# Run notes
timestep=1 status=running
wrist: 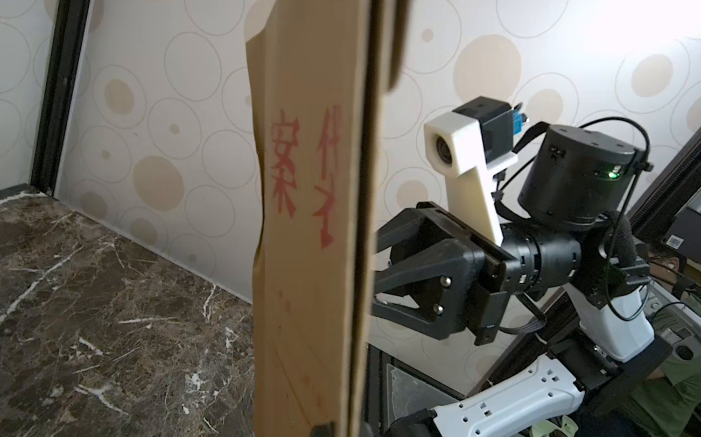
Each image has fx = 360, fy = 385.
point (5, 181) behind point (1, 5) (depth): 4.6 inches
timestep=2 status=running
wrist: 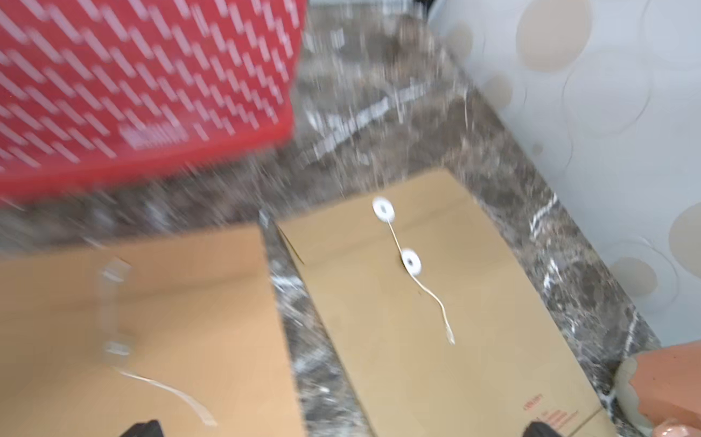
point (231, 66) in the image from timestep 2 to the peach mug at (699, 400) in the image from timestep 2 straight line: 18.9 inches
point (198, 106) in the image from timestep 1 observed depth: 26.2 inches
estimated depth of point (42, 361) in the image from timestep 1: 16.6 inches
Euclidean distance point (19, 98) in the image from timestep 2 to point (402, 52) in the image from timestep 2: 18.5 inches
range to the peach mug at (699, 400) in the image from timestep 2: 12.9 inches
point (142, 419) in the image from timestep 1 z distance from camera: 16.7 inches
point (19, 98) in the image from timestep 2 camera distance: 8.3 inches
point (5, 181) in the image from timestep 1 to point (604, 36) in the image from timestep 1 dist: 41.0 inches
